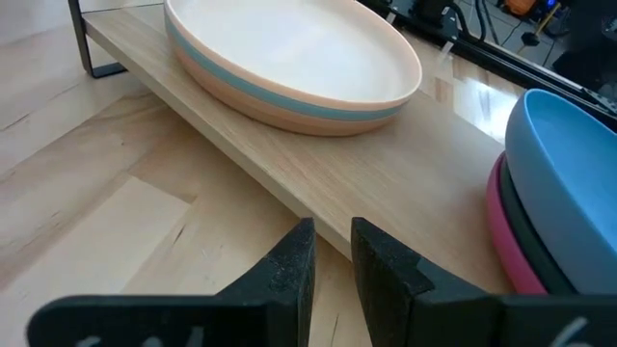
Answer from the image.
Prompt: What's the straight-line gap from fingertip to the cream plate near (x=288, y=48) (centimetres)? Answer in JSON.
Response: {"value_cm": 17.5}

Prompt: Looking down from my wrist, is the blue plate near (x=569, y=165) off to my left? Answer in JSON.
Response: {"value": false}

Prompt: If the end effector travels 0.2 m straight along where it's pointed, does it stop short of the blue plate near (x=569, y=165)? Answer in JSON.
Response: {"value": false}

